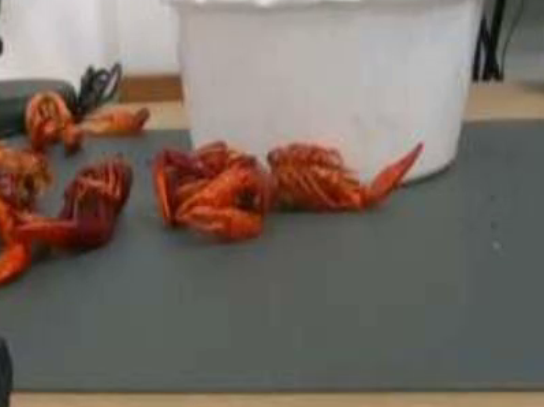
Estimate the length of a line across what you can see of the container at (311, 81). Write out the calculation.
Real span ≈ 18.0 cm
Edges: (183, 83), (469, 79)
Apparent span = √((469 − 183)² + (83 − 79)²) = 286 px
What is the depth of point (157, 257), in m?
0.330
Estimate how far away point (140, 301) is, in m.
0.287
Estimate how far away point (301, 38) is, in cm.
36.8
